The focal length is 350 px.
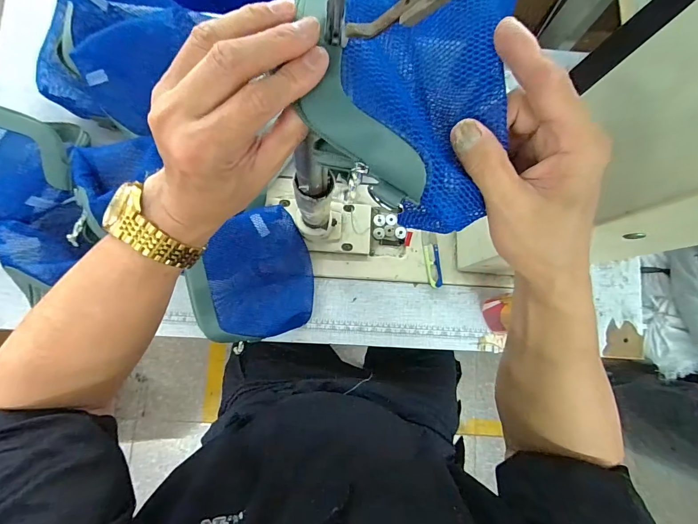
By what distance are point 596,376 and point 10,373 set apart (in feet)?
1.42

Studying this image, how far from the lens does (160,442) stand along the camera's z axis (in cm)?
129.4

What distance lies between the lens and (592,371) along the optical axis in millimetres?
276

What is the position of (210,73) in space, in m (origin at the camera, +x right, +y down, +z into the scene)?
(-0.067, -0.091, 0.171)

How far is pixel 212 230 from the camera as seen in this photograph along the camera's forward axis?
0.26 meters

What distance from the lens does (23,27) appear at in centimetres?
64.0

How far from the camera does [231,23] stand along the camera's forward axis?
0.585ft

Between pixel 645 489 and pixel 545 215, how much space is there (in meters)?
1.83

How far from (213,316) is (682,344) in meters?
1.26

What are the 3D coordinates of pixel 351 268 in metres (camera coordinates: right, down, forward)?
(0.004, 0.012, 0.640)

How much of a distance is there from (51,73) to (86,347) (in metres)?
0.55

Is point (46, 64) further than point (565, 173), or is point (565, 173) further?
point (46, 64)

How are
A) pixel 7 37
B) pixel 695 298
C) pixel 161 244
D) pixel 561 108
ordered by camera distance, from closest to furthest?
pixel 561 108, pixel 161 244, pixel 7 37, pixel 695 298

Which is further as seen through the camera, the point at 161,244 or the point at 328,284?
the point at 328,284

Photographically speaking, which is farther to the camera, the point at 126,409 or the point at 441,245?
the point at 126,409

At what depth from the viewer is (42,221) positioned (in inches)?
21.42

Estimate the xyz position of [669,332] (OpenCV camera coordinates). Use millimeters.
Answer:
(937, 205, 1030)

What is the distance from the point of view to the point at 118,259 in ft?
0.81

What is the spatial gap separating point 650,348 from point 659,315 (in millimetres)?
125

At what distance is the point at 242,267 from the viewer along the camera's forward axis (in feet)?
1.90

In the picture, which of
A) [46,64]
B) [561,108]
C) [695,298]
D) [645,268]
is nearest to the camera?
[561,108]

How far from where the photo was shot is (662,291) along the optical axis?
105.0 cm

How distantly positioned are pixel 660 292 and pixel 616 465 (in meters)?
1.05
